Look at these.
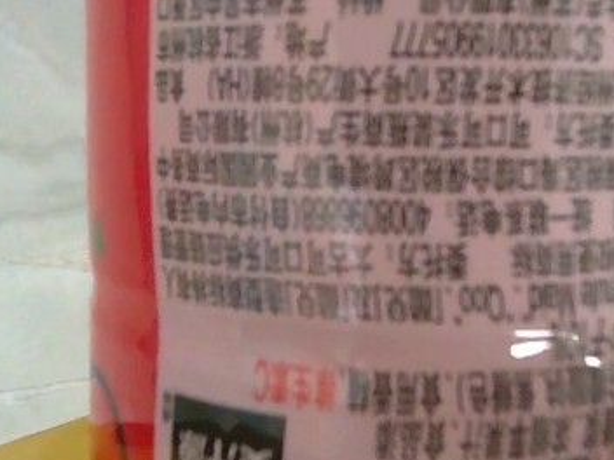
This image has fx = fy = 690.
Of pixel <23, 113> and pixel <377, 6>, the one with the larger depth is pixel <23, 113>.
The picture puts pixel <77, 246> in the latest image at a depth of 26.2 centimeters.
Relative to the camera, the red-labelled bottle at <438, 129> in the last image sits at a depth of 4.8 centimeters.
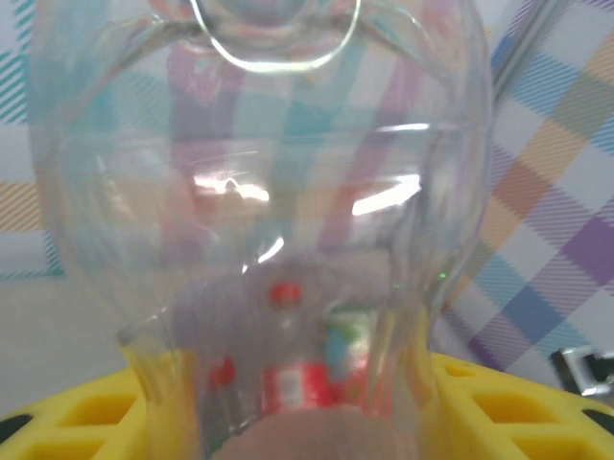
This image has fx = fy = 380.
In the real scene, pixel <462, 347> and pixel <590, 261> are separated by 31.1 centimeters, point to point.
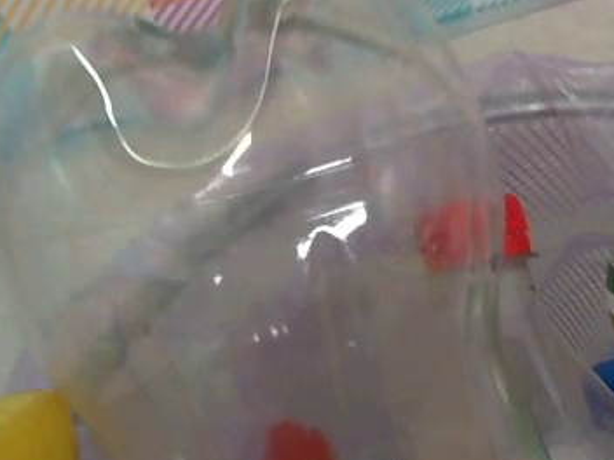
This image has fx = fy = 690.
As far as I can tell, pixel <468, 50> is 54.8 centimeters from the camera.
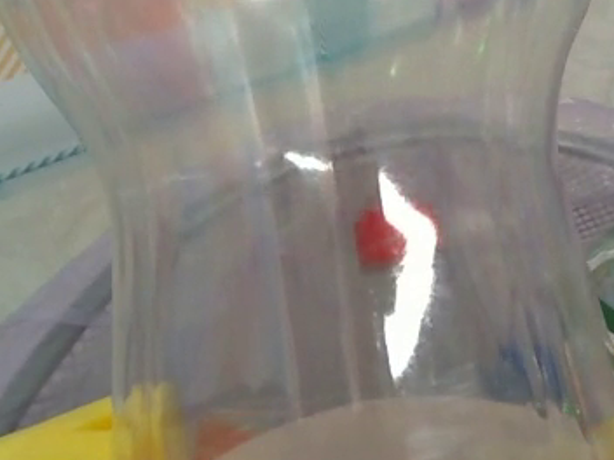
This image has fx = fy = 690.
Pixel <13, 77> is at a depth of 51.8 centimeters.
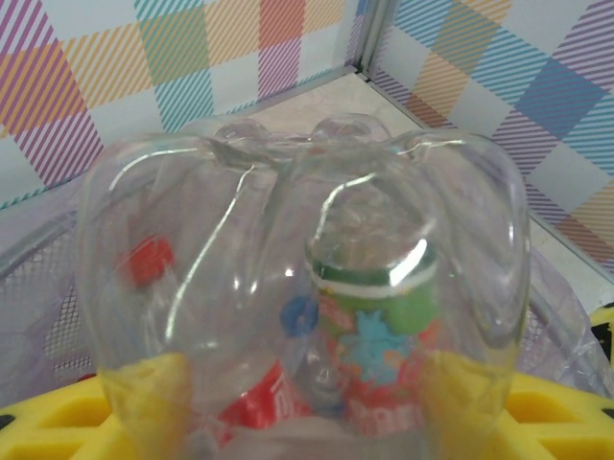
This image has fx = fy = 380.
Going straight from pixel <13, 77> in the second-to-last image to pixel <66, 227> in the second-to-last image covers 11.6 centimeters.
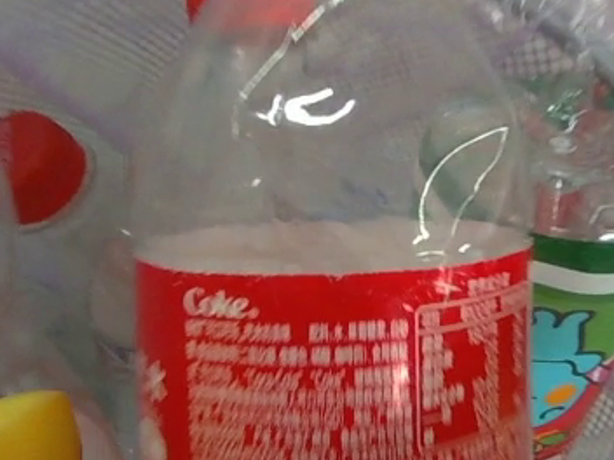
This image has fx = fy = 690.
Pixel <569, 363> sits 15.2 centimeters from the camera.
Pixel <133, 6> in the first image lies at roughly 5.8 centimeters from the camera.
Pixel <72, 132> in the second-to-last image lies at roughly 47.1 centimeters from the camera.
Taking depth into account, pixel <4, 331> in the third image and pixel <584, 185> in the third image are 39.0 centimeters apart.
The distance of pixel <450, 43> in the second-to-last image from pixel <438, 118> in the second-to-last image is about 13.2 centimeters.
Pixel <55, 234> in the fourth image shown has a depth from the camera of 53.9 centimeters.
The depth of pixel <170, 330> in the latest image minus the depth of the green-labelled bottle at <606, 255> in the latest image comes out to -3.3 centimeters.
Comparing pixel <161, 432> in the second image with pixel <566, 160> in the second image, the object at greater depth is pixel <566, 160> in the second image.
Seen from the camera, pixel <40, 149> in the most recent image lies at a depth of 19.6 centimeters.
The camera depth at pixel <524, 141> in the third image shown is 17.1 centimeters.
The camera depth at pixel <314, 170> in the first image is 5.0 centimeters.
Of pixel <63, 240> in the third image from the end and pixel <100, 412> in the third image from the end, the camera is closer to pixel <100, 412> in the third image from the end.
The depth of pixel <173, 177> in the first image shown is 5.6 centimeters.
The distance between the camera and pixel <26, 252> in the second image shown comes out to 58.1 centimeters.
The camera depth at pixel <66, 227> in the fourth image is 54.2 centimeters.
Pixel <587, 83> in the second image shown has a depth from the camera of 63.6 centimeters.
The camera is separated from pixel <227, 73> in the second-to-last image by 56.9 centimeters.
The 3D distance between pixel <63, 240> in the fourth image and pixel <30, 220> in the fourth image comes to 3.4 centimeters.
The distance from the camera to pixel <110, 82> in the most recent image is 19.9 centimeters.
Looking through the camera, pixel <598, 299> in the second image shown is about 63.4 centimeters away.
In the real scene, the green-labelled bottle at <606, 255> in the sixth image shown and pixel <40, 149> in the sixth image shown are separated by 14.9 centimeters, point to point.
